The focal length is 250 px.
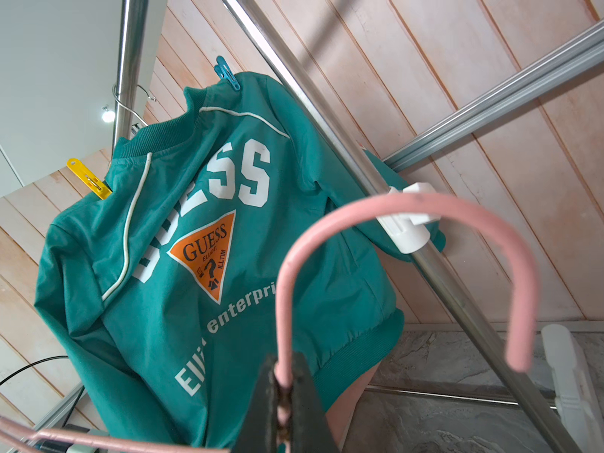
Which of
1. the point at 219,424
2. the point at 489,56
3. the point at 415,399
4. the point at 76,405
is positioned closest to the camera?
the point at 219,424

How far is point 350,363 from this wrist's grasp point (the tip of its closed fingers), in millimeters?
298

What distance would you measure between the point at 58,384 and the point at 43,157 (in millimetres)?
559

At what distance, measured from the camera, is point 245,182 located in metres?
0.31

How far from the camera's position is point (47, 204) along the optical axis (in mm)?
684

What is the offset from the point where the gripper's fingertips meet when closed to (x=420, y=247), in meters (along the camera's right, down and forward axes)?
(0.104, -0.033, 0.123)

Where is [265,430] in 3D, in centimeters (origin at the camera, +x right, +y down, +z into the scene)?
(-0.9, 4.6, 6.1)

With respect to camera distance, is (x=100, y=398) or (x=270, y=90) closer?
(x=100, y=398)

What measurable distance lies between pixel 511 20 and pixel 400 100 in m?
0.15

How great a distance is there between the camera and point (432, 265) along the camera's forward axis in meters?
0.23

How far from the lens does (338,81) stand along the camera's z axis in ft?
1.54

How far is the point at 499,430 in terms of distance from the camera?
0.40m

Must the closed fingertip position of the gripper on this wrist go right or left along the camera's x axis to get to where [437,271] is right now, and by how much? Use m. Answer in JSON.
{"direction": "right", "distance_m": 0.121}

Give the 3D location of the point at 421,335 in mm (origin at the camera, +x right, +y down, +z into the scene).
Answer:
(275, 236, 612)

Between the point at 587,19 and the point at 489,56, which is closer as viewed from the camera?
the point at 587,19

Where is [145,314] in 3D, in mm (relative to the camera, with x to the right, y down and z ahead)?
(-163, 85, 253)

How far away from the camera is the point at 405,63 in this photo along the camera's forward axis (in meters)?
0.40

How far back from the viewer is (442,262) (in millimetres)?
225

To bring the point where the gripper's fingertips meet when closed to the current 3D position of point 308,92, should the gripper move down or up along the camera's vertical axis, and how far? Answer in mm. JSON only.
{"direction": "up", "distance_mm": 147}

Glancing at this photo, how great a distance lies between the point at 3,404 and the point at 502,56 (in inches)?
45.39

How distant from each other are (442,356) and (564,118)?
16.83 inches

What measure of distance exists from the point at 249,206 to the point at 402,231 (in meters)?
0.18

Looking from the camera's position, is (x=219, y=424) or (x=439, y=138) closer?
(x=219, y=424)

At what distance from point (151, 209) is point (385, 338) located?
1.125 ft

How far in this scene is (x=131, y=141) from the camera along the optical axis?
25.9cm

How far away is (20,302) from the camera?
2.003ft

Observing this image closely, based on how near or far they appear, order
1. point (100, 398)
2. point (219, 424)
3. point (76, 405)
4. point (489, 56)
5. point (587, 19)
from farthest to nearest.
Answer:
point (76, 405) > point (489, 56) > point (587, 19) > point (219, 424) > point (100, 398)
